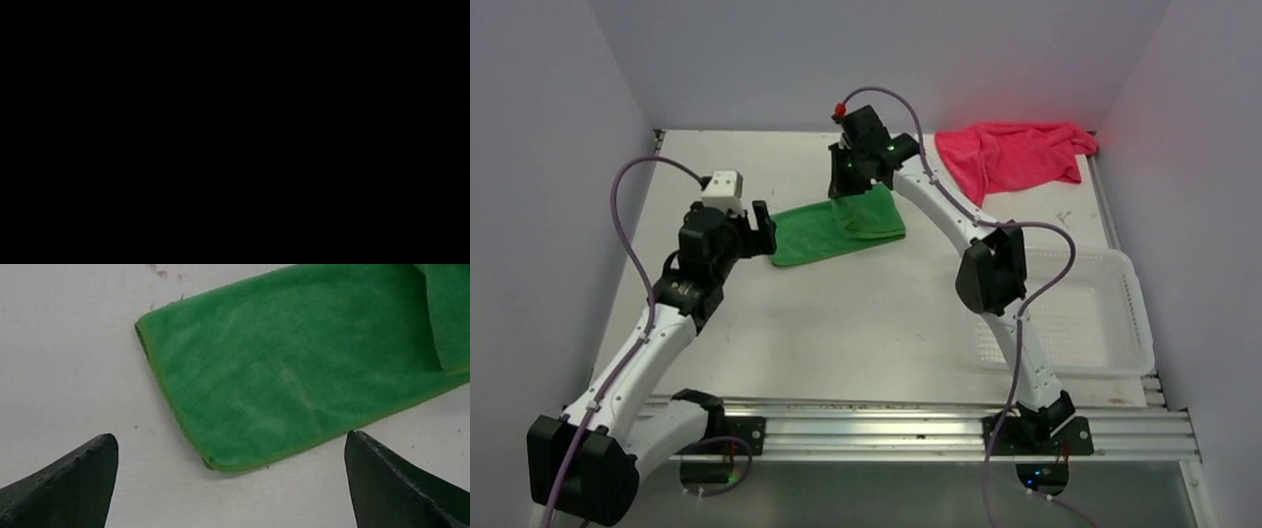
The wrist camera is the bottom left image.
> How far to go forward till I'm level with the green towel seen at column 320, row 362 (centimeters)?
Something like 16.7 centimeters.
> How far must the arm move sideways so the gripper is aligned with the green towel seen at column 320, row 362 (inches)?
It's 2.4 inches right.
